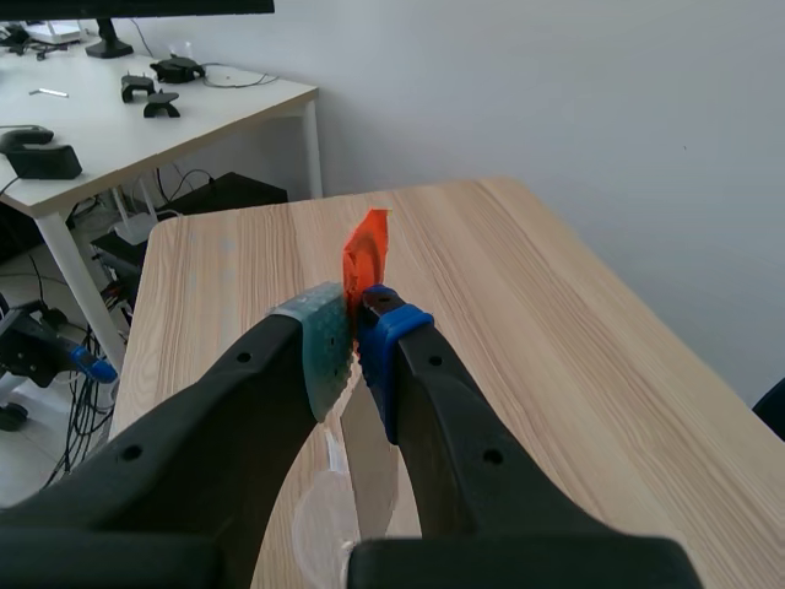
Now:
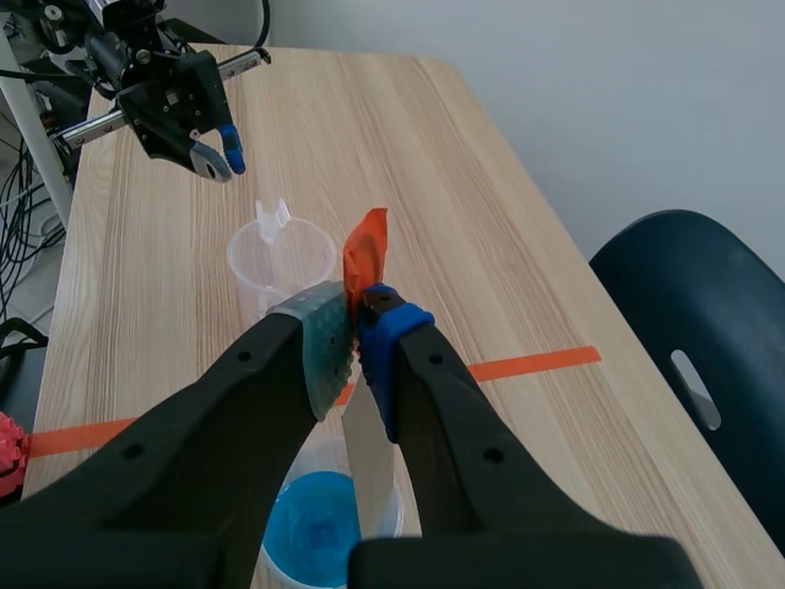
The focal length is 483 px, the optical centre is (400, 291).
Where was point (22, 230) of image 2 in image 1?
[90, 403]
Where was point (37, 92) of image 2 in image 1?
[104, 265]
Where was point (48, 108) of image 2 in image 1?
[114, 279]
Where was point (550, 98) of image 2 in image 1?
[633, 197]
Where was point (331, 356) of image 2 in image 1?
on the gripper
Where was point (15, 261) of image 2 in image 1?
[83, 435]
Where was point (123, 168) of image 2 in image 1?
[167, 375]
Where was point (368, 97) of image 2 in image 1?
[435, 237]
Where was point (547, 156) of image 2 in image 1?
[640, 258]
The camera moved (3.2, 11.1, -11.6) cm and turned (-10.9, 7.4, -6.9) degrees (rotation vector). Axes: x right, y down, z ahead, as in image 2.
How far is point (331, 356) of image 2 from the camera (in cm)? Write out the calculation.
In image 1: it moves with the camera, so can't triangulate
Estimated depth: about 11.8 cm
